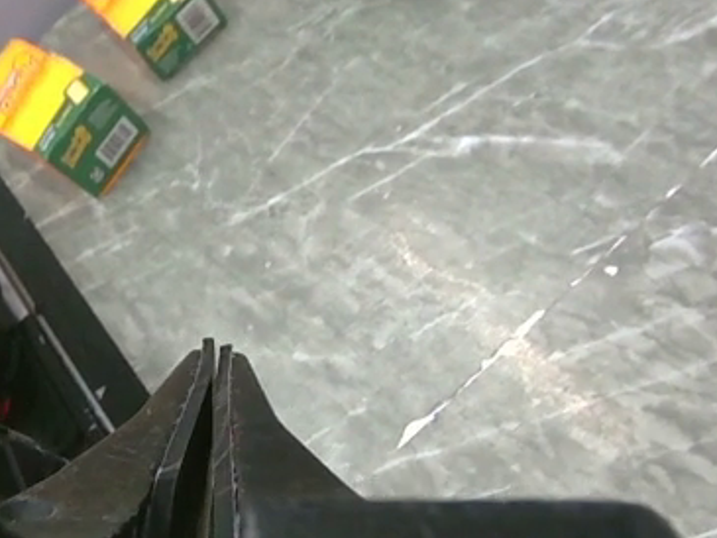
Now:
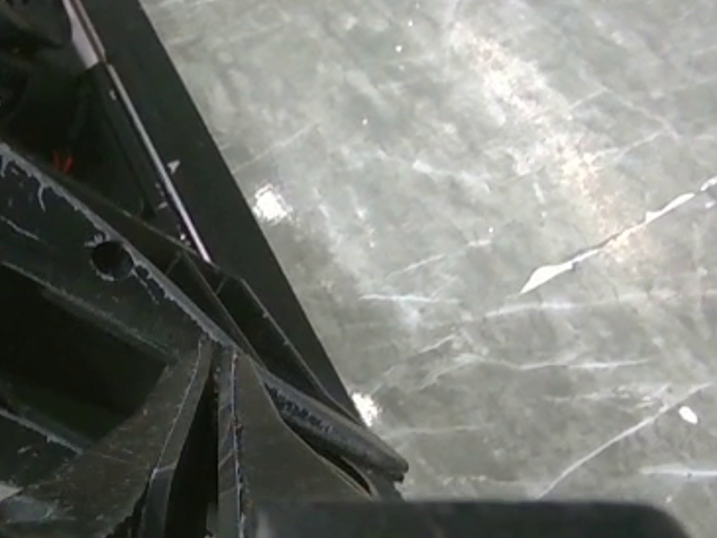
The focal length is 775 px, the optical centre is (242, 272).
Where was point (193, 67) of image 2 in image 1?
[106, 306]
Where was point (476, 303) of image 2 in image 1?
[364, 464]
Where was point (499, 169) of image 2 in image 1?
[362, 347]
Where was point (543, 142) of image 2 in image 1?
[391, 319]
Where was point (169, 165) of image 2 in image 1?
[97, 392]
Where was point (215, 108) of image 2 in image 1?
[128, 337]
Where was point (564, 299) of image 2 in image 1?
[433, 446]
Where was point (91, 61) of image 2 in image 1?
[22, 315]
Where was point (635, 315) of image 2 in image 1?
[493, 448]
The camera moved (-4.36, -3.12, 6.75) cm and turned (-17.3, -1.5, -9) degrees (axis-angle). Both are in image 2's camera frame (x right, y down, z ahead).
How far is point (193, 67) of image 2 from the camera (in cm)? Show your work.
In image 1: (106, 306)
Lens distortion: small
Without the rotation = (106, 306) rotated by (17.3, 1.5, 9) degrees = (137, 47)
Parallax in x = 137 - 193 = -56 px
Pixels from centre = 137 - 242 = -105 px
Depth = (focal length * move right - pixels from centre * move ahead) / parallax = (775 * (-4.36) - (-105) * 6.75) / (-56) = (-3379 - (-708.75)) / (-56) = -2670.25 / (-56) = 47.7 cm
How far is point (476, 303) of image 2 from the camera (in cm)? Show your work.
In image 1: (364, 464)
Lens distortion: small
Without the rotation = (364, 464) rotated by (17.3, 1.5, 9) degrees = (368, 245)
Parallax in x = 368 - 476 = -108 px
Pixels from centre = 368 - 242 = 126 px
Depth = (focal length * move right - pixels from centre * move ahead) / parallax = (775 * (-4.36) - 126 * 6.75) / (-108) = (-3379 - 850.5) / (-108) = -4229.5 / (-108) = 39.2 cm
